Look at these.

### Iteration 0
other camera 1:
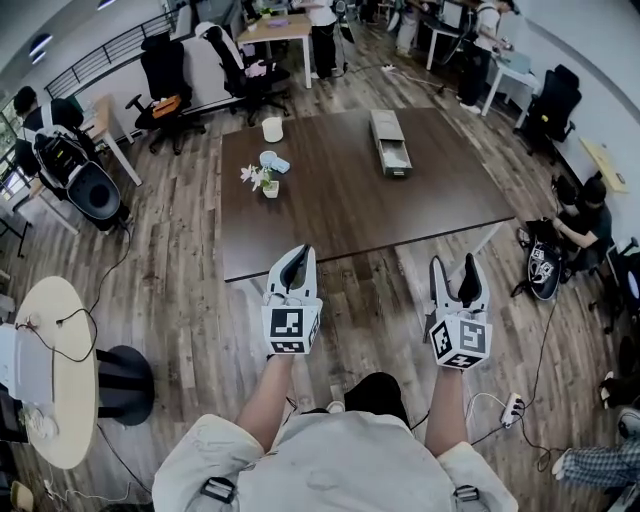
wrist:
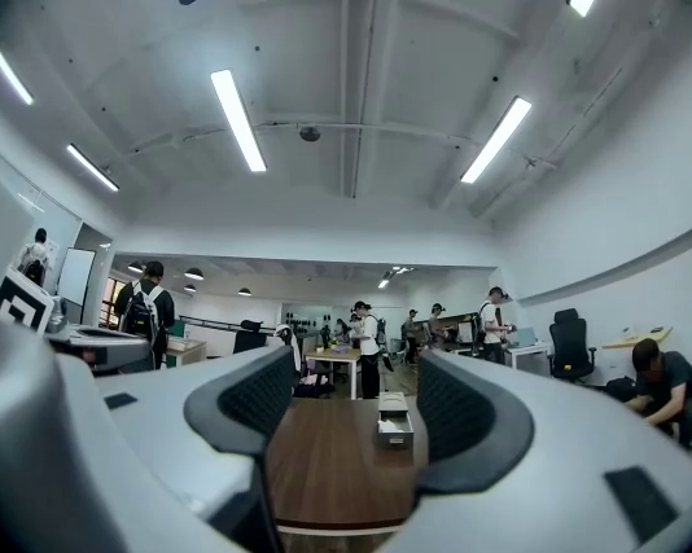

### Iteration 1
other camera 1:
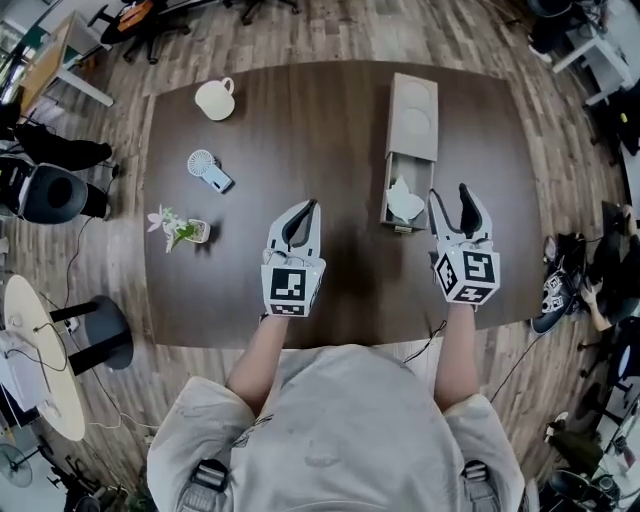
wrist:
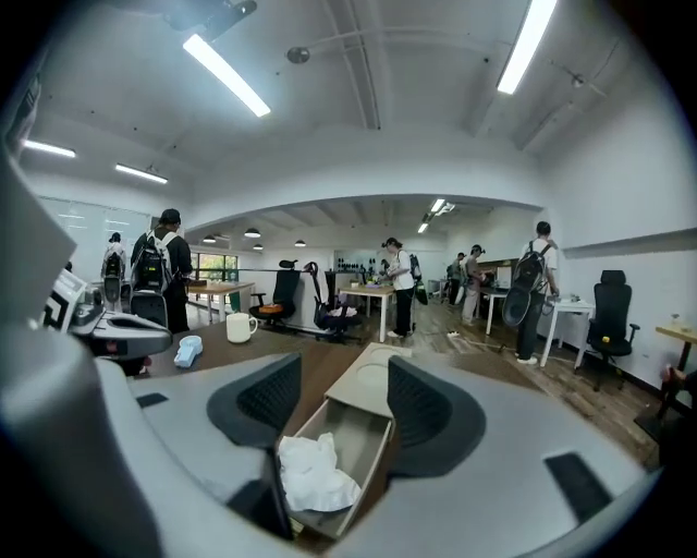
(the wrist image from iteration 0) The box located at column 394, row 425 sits 0.60 m from the camera.
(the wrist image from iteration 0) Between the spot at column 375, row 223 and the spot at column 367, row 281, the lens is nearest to the spot at column 375, row 223.
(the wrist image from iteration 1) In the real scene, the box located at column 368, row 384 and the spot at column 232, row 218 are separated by 4.15 m, point to point.
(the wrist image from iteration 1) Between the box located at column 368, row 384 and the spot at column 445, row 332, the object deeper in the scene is the spot at column 445, row 332.
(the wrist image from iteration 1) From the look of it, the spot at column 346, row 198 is 2.44 m from the camera.
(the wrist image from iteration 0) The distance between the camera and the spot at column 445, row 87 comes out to 1.42 m.
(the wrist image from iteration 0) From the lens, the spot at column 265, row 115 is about 1.99 m away.
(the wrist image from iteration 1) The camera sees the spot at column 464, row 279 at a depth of 2.96 m.
